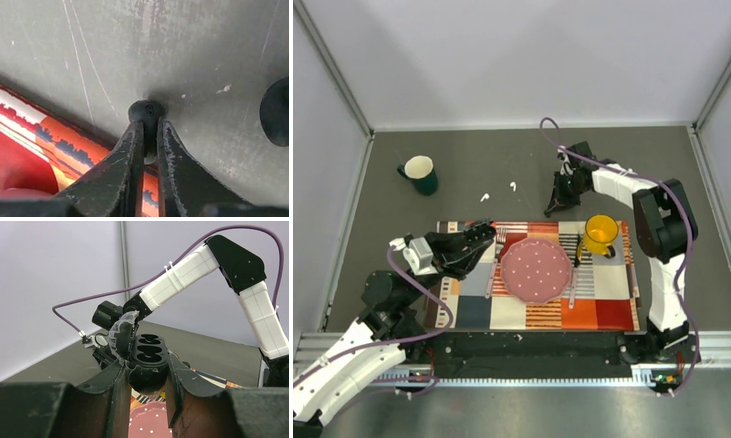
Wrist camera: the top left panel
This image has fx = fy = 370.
Measured point to point, the small black nub at (146, 110) and the surface at (288, 116) are 2.3 in apart.
The surface at (39, 118) lies at roughly 7.7 in from the camera.
The vector from the surface at (148, 54) to the surface at (39, 118) has a length of 3.1 in.
The surface at (145, 18) and the surface at (189, 190) sit about 3.2 in from each other.
When the surface at (148, 54) and the surface at (68, 177) are compared by distance to the camera, the closer is the surface at (148, 54).
The scene depth at the small black nub at (146, 110) is 6.0 in.
From the lens, the surface at (48, 94) is about 7.9 in away.
